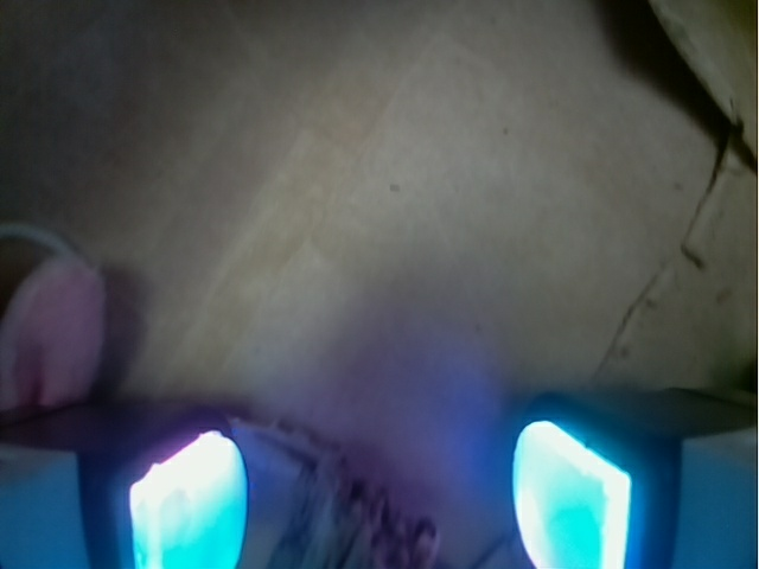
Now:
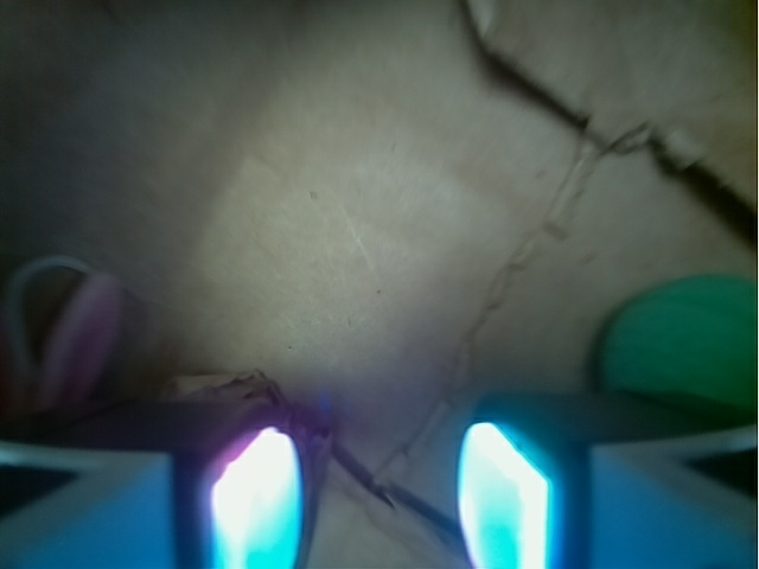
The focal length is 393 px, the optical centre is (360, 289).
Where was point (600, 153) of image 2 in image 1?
[742, 168]
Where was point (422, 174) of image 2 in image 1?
[541, 173]
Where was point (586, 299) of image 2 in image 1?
[720, 343]
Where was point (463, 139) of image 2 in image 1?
[592, 131]
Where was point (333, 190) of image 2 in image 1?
[422, 184]
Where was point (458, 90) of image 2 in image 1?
[586, 68]
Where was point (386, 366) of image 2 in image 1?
[485, 426]
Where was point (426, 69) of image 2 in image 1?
[547, 36]
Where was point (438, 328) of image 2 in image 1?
[553, 377]
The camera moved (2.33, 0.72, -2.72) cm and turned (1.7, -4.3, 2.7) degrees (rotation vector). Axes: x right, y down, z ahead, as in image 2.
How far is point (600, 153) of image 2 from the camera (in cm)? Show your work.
Same point in image 1: (742, 168)
Lens distortion: too large to triangulate
Depth by eye ≈ 9.5 cm
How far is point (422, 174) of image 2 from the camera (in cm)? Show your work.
Same point in image 1: (541, 173)
Lens distortion: small
Corrected for the turn = (541, 173) rotated by (-1.7, 4.3, -2.7) degrees = (571, 172)
Shift in x = 571 − 422 = 149 px
Pixels from centre = 571 − 360 = 211 px
Depth = (focal length × move right − pixels from centre × move ahead) ÷ shift = (393 × 2.33 − 211 × (-2.72)) ÷ 149 = (915.69 − (-573.92)) ÷ 149 = 1489.61 ÷ 149 = 10.0 cm
